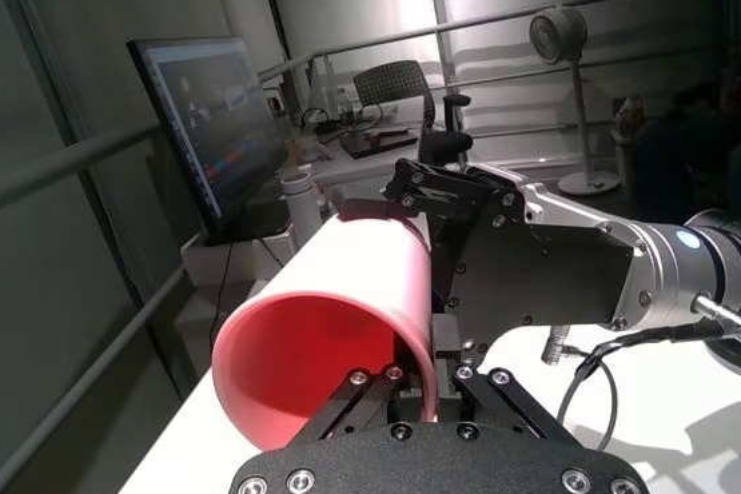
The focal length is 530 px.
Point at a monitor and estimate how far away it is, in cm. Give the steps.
Pixel: (202, 82)
Edge pixels: (183, 40), (251, 194)
Apparent size = √((251 − 183)² + (194 − 40)²) = 168 px
True size ≈ 35.2 cm
Depth = focal length × true size ÷ apparent size = 530 × 35.2 ÷ 168 = 111.0 cm
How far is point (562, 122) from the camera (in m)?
3.078
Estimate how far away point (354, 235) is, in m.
0.186
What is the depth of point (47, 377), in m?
1.013
